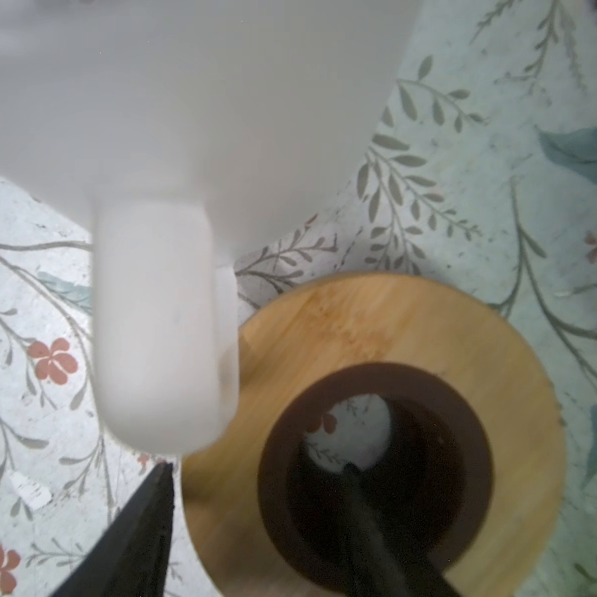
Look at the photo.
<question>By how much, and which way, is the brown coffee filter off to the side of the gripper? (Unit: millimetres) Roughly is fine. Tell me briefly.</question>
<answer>Probably 35 millimeters to the right.</answer>
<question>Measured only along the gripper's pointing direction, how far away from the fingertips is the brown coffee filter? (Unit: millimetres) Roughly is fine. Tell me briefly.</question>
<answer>7 millimeters in the pointing direction.</answer>
